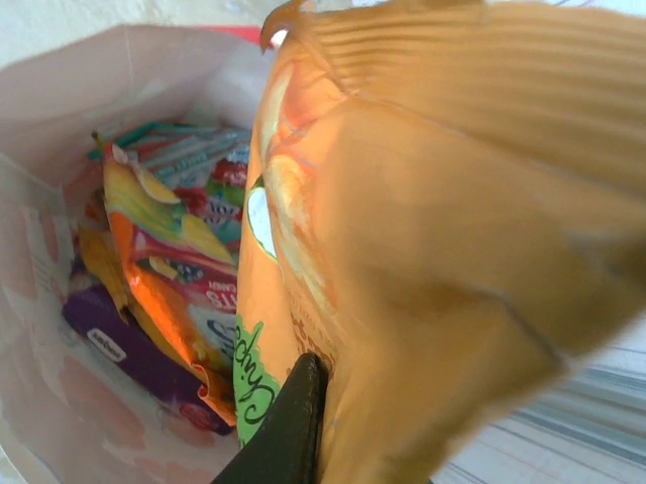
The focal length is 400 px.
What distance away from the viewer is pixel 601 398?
0.412 metres

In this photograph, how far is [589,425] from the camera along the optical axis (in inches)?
16.05

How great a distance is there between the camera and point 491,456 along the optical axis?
427 millimetres

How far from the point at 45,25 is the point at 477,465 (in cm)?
59.0

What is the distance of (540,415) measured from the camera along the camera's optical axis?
44.8cm

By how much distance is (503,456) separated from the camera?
16.57 inches

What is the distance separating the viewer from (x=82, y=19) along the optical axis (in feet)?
1.138

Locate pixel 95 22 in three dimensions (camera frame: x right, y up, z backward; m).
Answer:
(-0.201, 0.194, -0.352)

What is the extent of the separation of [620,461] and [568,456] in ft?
0.135

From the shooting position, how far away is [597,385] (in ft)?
1.379

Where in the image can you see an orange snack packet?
[435, 252]

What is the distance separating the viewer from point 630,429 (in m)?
0.381

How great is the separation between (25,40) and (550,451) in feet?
2.031

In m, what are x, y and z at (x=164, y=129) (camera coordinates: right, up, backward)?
(-0.113, 0.080, -0.286)
